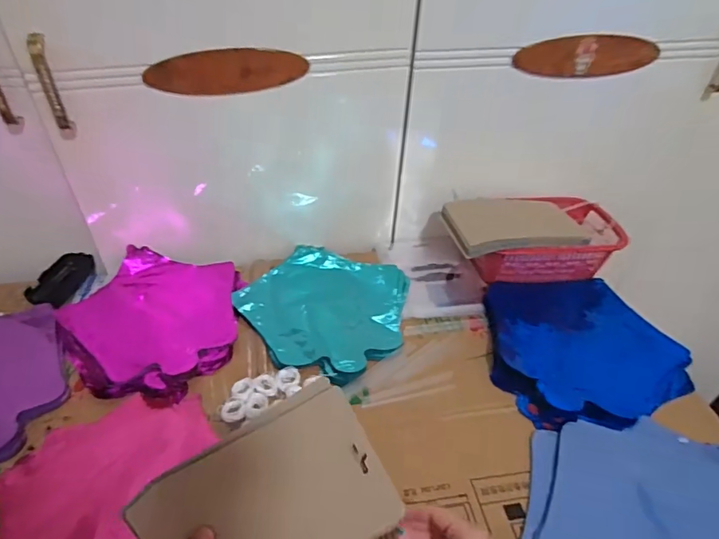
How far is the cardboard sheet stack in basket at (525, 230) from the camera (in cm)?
69.2
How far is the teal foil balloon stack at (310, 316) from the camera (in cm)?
66.2
